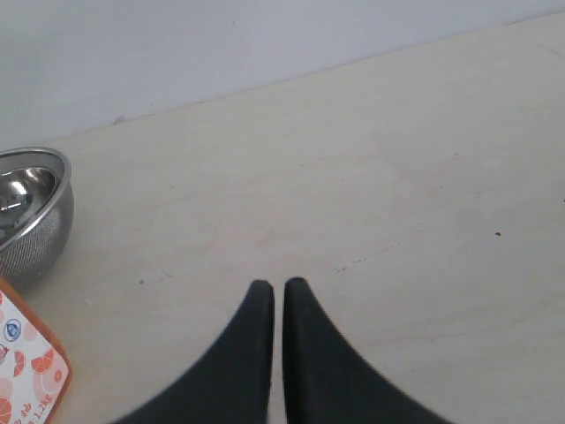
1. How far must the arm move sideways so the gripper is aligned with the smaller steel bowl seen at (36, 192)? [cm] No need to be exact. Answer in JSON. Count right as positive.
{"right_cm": -25}
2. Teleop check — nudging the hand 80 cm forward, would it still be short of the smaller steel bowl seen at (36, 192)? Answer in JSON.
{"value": false}
